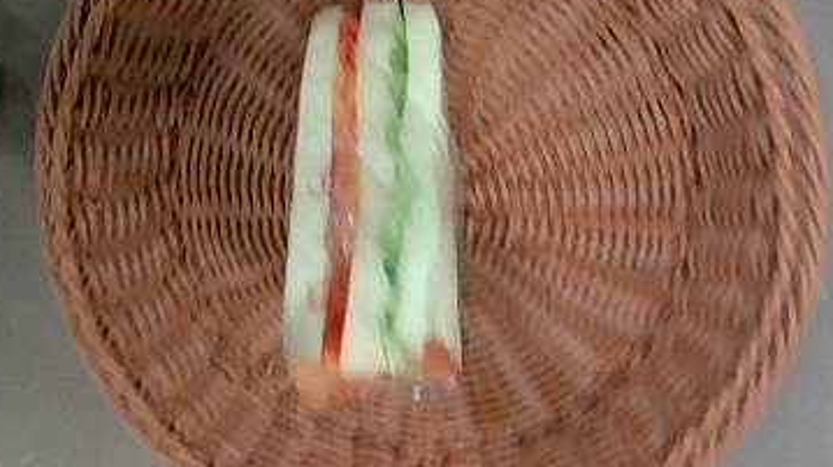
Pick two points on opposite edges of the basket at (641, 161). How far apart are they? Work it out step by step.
Real size ≈ 29.3 cm
Opposite edges: (38, 177), (827, 177)
Apparent size = 827 - 38 = 789 px
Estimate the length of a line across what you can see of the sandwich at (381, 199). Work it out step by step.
Real size ≈ 5.5 cm
Opposite edges: (292, 202), (454, 197)
Apparent size = √((454 - 292)² + (202 - 197)²) = 162 px
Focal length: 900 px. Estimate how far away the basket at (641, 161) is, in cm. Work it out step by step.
Depth = focal length · real size / apparent size = 900 · 29.3 / 789 = 33.4 cm
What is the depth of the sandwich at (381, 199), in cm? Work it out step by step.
Depth = focal length · real size / apparent size = 900 · 5.5 / 162 = 30.6 cm
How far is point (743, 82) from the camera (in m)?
0.312
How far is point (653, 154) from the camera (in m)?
0.351
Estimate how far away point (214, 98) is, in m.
0.375
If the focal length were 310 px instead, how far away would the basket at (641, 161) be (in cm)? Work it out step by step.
Depth = focal length · real size / apparent size = 310 · 29.3 / 789 = 11.5 cm
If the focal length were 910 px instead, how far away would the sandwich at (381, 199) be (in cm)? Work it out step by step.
Depth = focal length · real size / apparent size = 910 · 5.5 / 162 = 30.9 cm
